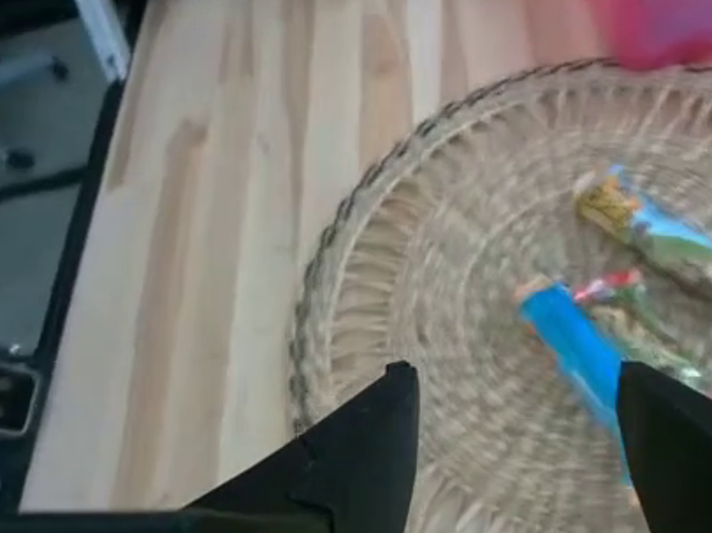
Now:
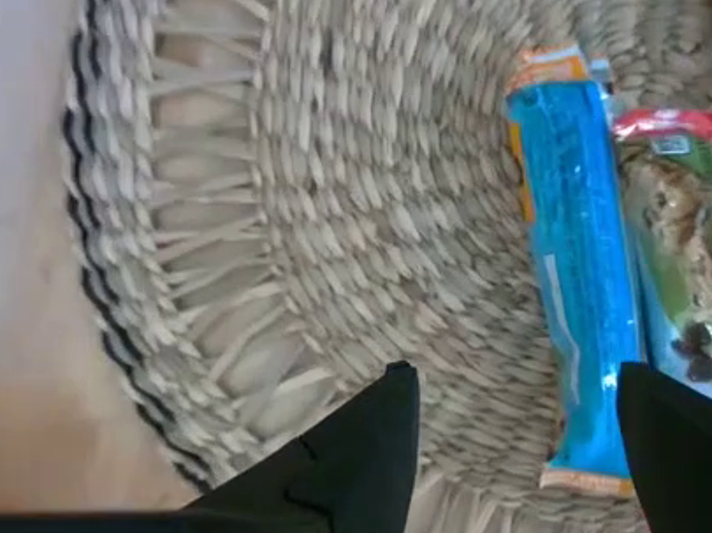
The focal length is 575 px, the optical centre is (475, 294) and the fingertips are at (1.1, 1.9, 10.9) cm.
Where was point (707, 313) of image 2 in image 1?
[666, 359]
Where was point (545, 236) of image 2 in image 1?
[567, 362]
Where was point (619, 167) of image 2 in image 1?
[586, 315]
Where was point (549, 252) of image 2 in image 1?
[572, 368]
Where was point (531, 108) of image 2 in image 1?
[531, 308]
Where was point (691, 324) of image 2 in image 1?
[660, 368]
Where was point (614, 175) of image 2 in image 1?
[585, 318]
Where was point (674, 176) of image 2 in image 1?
[614, 305]
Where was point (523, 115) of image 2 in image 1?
[529, 314]
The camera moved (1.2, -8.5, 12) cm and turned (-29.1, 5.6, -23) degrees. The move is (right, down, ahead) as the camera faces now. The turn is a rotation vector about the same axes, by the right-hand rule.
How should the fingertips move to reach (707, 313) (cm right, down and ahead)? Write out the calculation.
Same point in image 1: (666, 359)
Lens distortion: small
Corrected for the turn = (666, 359) rotated by (29.1, -5.6, 23) degrees = (631, 128)
Parallax in y = 128 - 313 = -185 px
Pixels from centre = 128 - 294 = -166 px
Depth = (focal length × move down - pixels from centre × move ahead) / parallax = (575 × (-8.5) - (-166) × 12) / (-185) = (-4887.5 - (-1992)) / (-185) = -2895.5 / (-185) = 15.7 cm
Right of the camera = (x - centre x) × depth / focal length = (707 - 475) × 15.7 / 575 = 6.3 cm
Down from the camera = (y - centre y) × depth / focal length = (313 - 294) × 15.7 / 575 = 0.5 cm
From the fingertips = (right, down, depth) - fingertips = (6.3, 0.5, 15.7) - (1.1, 1.9, 10.9) = (5.2, -1.4, 4.8) cm
Between the fingers? no
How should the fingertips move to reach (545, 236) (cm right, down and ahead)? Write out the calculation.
Same point in image 1: (567, 362)
Lens distortion: small
Corrected for the turn = (567, 362) rotated by (29.1, -5.6, 23) degrees = (540, 89)
Parallax in y = 89 - 236 = -147 px
Pixels from centre = 89 - 294 = -205 px
Depth = (focal length × move down - pixels from centre × move ahead) / parallax = (575 × (-8.5) - (-205) × 12) / (-147) = (-4887.5 - (-2460)) / (-147) = -2427.5 / (-147) = 16.5 cm
Right of the camera = (x - centre x) × depth / focal length = (545 - 475) × 16.5 / 575 = 2.0 cm
Down from the camera = (y - centre y) × depth / focal length = (236 - 294) × 16.5 / 575 = -1.7 cm
From the fingertips = (right, down, depth) - fingertips = (2.0, -1.7, 16.5) - (1.1, 1.9, 10.9) = (0.9, -3.6, 5.6) cm
Between the fingers? no
